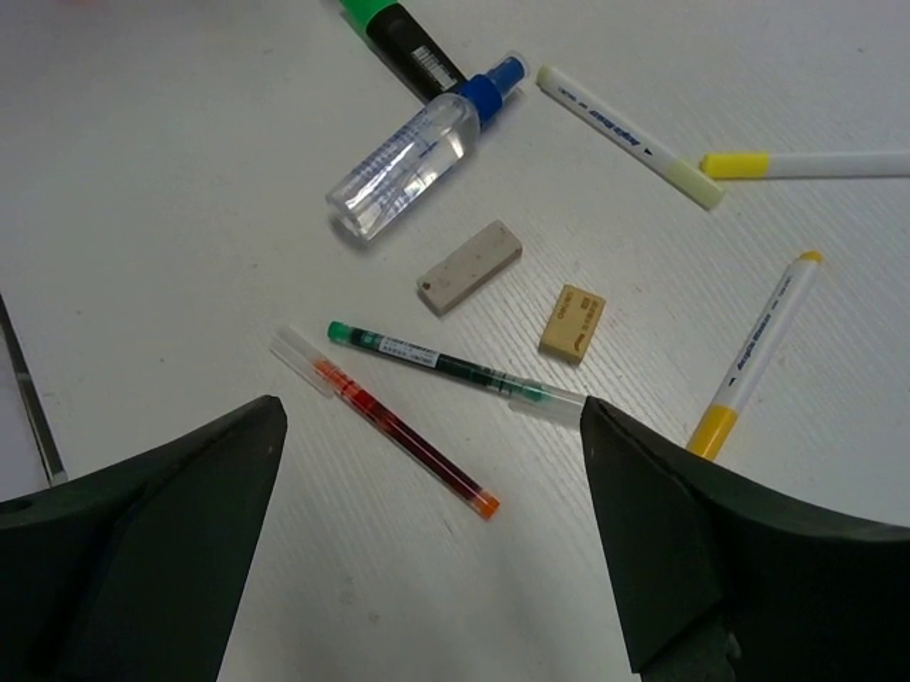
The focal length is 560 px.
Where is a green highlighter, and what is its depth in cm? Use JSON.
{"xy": [398, 33], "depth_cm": 31.9}
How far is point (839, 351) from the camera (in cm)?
26.3
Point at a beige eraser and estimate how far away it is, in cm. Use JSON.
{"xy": [572, 323], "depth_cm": 26.7}
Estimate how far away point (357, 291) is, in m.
0.294
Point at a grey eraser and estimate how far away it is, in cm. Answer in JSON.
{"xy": [469, 266], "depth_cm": 28.3}
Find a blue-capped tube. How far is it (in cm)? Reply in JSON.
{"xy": [420, 147], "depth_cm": 28.8}
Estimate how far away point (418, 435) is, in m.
0.267
